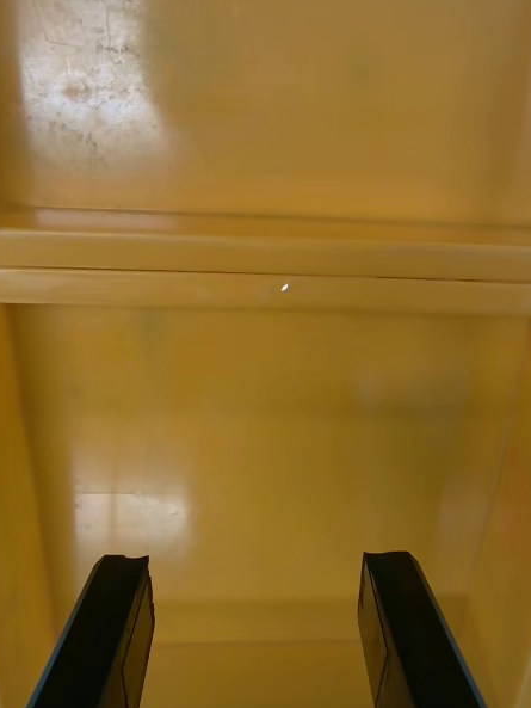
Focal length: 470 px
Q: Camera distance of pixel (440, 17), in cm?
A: Approximately 22.1 cm.
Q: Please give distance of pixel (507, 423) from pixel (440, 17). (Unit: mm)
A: I get 231 mm.
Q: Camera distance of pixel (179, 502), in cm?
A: Depth: 30.5 cm.
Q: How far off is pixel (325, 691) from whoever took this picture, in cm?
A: It's roughly 33.4 cm from the lens.
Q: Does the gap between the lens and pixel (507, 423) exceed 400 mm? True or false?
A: False.
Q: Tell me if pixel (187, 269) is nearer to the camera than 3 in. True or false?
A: False.
